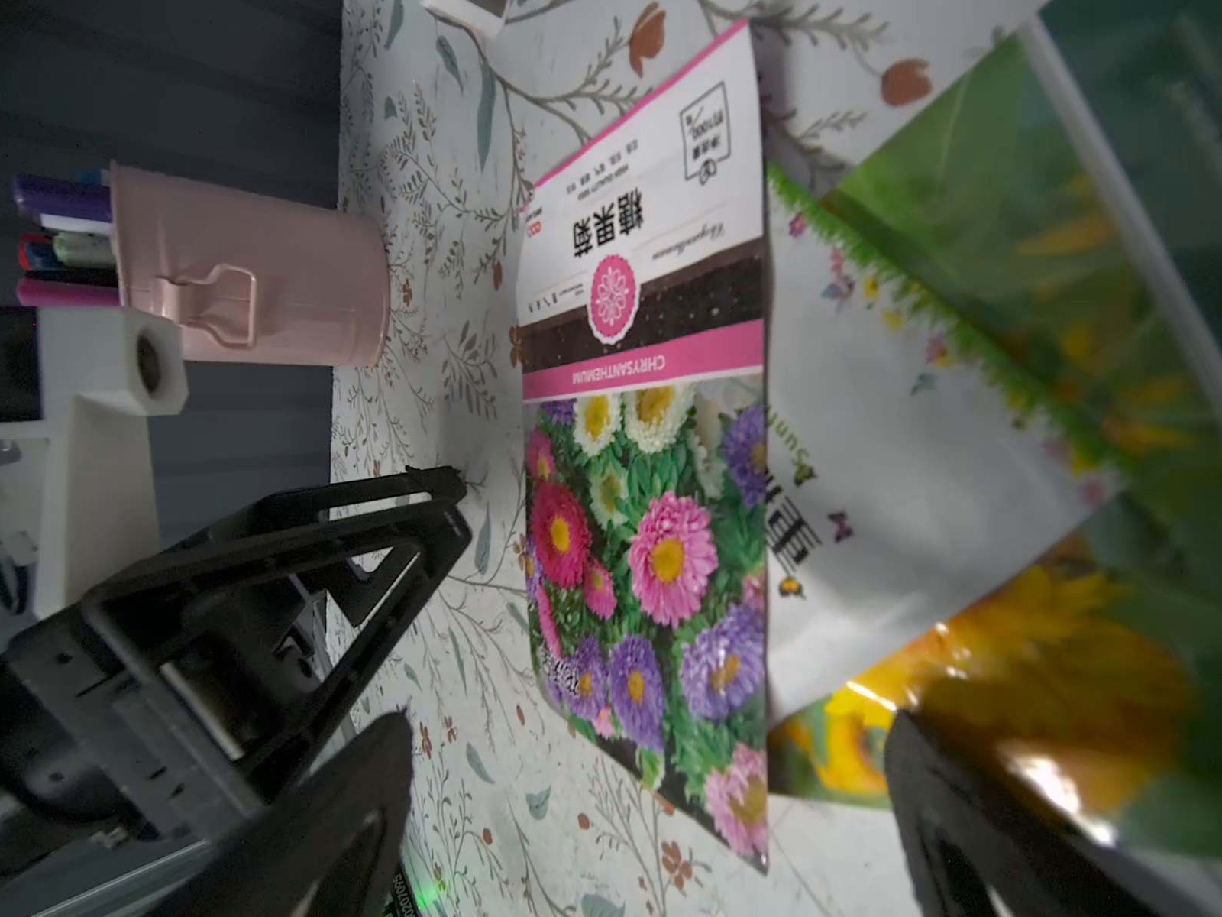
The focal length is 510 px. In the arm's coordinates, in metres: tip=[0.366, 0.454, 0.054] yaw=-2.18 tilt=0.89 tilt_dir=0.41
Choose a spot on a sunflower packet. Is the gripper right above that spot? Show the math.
Sunflower packet: at (897, 476)
Where the gripper would land: (780, 673)
Offset right in the picture ≈ 0.027 m
Offset up in the picture ≈ 0.046 m
Picture right, in the arm's axes = (cos(yaw), sin(yaw)) = (cos(-2.18), sin(-2.18)) = (-0.572, -0.820)
Picture up, in the arm's axes = (-sin(yaw), cos(yaw)) = (0.820, -0.572)
Move = offset right × picture right + offset up × picture up = 0.027 × (-0.572, -0.820) + 0.046 × (0.820, -0.572) = (0.022, -0.048) m
Goal = tip + move = (0.366, 0.454) + (0.022, -0.048) = (0.388, 0.406) m
Length of the move = √(0.022² + (-0.048)²) = 0.053 m
Lined up (within 0.02 m)? 0.053 ≥ 0.02, so no
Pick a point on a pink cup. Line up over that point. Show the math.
Pink cup: at (263, 277)
Where the gripper would land: (780, 673)
Offset right in the picture ≈ -0.262 m
Offset up in the picture ≈ 0.123 m
Picture right, in the arm's axes = (cos(yaw), sin(yaw)) = (cos(-2.18), sin(-2.18)) = (-0.572, -0.820)
Picture up, in the arm's axes = (-sin(yaw), cos(yaw)) = (0.820, -0.572)
Move = offset right × picture right + offset up × picture up = -0.262 × (-0.572, -0.820) + 0.123 × (0.820, -0.572) = (0.251, 0.144) m
Goal = tip + move = (0.366, 0.454) + (0.251, 0.144) = (0.617, 0.598) m
Length of the move = √(0.251² + 0.144²) = 0.289 m
Lined up before moving (within 0.02 m)? 0.289 ≥ 0.02, so no
